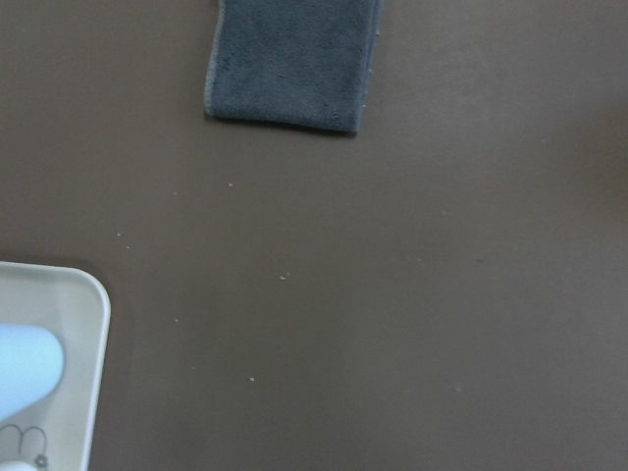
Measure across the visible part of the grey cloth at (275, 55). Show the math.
True span: about 12.5 cm
Endpoints: (212, 48), (369, 67)
Span in pixels = sqrt((369 - 212)^2 + (67 - 48)^2) = 158 px
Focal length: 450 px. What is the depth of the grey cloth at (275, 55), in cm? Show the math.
Distance = focal length * true span / span in pixels = 450 * 12.5 / 158 = 35.6 cm
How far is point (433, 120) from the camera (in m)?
0.35
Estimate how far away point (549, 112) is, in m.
0.34
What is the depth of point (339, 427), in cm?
32.7
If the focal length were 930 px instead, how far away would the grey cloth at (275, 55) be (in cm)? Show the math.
Distance = focal length * true span / span in pixels = 930 * 12.5 / 158 = 73.6 cm
